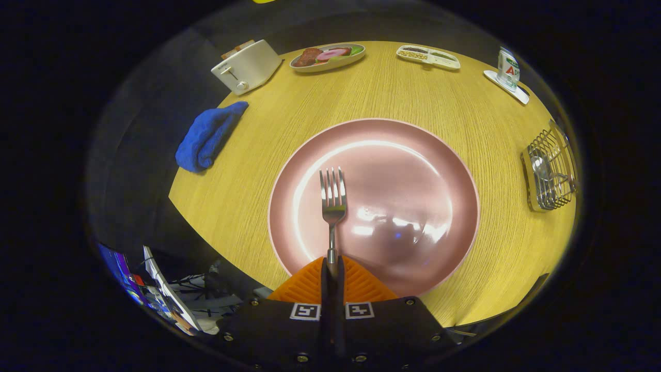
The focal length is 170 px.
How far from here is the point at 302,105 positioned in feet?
0.817

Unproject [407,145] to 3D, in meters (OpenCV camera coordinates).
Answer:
(0.077, -0.056, 0.159)

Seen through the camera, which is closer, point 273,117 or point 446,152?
point 446,152

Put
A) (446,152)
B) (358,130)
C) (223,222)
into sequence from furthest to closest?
1. (223,222)
2. (358,130)
3. (446,152)

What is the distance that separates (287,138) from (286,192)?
4.17 inches

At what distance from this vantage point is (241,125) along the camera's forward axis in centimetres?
28.7

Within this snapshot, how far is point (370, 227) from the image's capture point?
0.156 metres

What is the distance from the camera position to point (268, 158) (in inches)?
9.02

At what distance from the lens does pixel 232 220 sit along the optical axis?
21.7 centimetres

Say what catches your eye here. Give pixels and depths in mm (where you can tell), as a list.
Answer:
- fork [333, 206]: 165 mm
- wire cutlery holder [550, 173]

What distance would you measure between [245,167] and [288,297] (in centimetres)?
23.1

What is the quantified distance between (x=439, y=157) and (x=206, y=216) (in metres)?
0.362

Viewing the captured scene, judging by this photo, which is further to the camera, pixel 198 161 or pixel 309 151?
pixel 198 161

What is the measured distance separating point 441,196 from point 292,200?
156 millimetres

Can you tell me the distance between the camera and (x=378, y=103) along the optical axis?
0.209 metres

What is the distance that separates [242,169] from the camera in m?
0.241

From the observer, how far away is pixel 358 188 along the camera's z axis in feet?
0.556

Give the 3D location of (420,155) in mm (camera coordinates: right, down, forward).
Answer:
(88, -44, 154)
